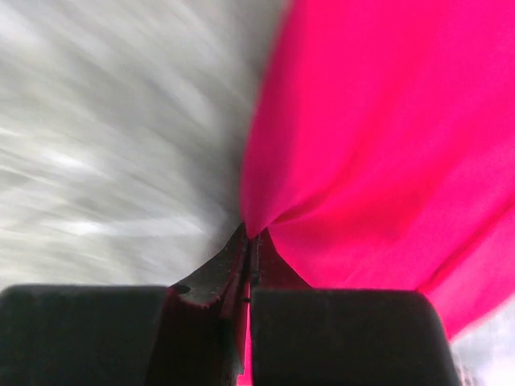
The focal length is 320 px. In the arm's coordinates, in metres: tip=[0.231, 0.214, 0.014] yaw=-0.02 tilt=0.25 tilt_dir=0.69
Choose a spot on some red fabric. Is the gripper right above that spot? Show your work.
Red fabric: at (378, 181)
Spot straight below the gripper: (251, 226)
Gap right in the picture ≈ 0.059 m
Gap up in the picture ≈ 0.021 m
Picture right, in the arm's axes = (cos(yaw), sin(yaw)) = (cos(-0.02), sin(-0.02)) = (1.000, -0.020)
Picture up, in the arm's axes = (-sin(yaw), cos(yaw)) = (0.020, 1.000)
Move = gap right × picture right + gap up × picture up = 0.059 × (1.000, -0.020) + 0.021 × (0.020, 1.000) = (0.059, 0.020) m
Target = tip + move = (0.231, 0.214) + (0.059, 0.020) = (0.290, 0.234) m
Length of the move = √(0.059² + 0.020²) = 0.062 m
Lined up (within 0.02 m)? 0.062 ≥ 0.02, so no
